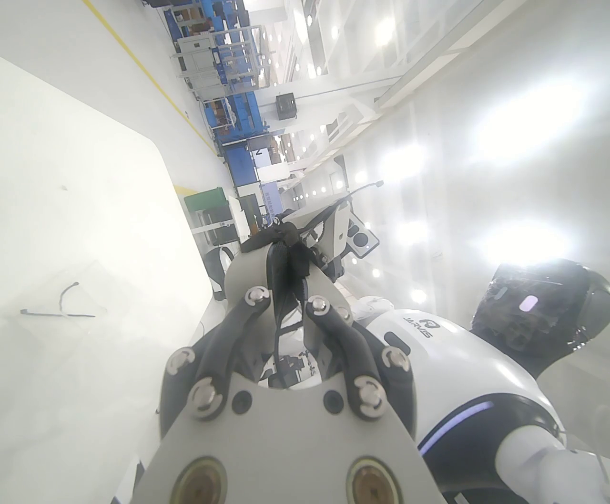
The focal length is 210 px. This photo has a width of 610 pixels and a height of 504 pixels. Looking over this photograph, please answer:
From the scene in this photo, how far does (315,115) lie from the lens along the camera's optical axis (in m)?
5.175

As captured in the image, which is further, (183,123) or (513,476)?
(183,123)

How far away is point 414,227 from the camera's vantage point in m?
4.936

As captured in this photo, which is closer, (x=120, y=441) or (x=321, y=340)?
(x=321, y=340)

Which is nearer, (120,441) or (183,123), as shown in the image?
(120,441)

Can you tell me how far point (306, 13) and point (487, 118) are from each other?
433.4 centimetres

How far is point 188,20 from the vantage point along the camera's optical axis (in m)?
3.806

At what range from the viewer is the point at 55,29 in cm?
129.2

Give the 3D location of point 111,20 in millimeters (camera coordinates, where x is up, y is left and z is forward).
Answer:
(2149, 1702, 1992)

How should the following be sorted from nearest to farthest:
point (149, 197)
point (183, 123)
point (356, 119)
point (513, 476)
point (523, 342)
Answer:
point (513, 476) < point (523, 342) < point (149, 197) < point (183, 123) < point (356, 119)

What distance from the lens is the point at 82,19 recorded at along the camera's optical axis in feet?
5.190

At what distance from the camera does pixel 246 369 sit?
8.3cm

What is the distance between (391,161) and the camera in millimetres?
5091

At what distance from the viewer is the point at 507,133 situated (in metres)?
3.184

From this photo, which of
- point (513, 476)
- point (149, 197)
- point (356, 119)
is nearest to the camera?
point (513, 476)

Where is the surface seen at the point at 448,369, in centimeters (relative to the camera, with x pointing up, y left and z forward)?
(-19.9, -25.9, 35.5)

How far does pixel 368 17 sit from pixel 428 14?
115.1 cm

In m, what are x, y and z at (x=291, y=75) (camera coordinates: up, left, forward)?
(4.305, 0.048, 5.235)

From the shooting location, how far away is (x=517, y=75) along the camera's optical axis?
9.697 ft

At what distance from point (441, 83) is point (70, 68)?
508.8cm

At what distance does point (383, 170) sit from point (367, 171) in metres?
0.596

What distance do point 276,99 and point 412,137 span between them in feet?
10.188

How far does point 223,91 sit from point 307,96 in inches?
72.33
